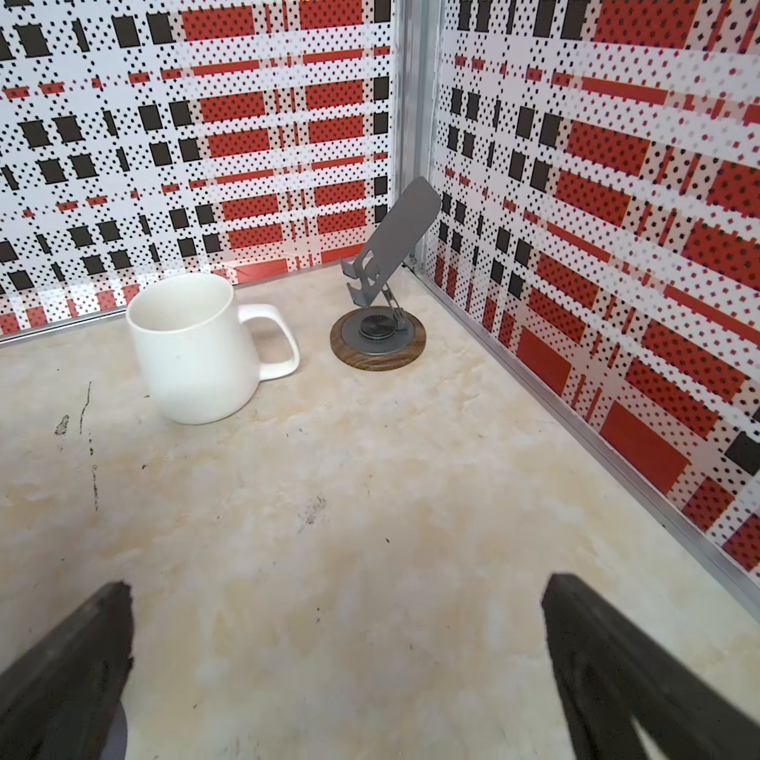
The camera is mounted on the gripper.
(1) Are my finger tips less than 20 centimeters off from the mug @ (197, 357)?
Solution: No.
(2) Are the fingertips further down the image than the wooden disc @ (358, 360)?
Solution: Yes.
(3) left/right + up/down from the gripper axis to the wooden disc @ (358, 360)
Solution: 2.2 centimeters to the right / 8.0 centimeters down.
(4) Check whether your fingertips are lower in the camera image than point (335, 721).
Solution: No.
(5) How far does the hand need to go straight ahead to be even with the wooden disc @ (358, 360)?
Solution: 29.1 centimeters.
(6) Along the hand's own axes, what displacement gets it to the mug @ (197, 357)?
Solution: 9.9 centimeters to the left / 4.4 centimeters down / 22.1 centimeters forward.
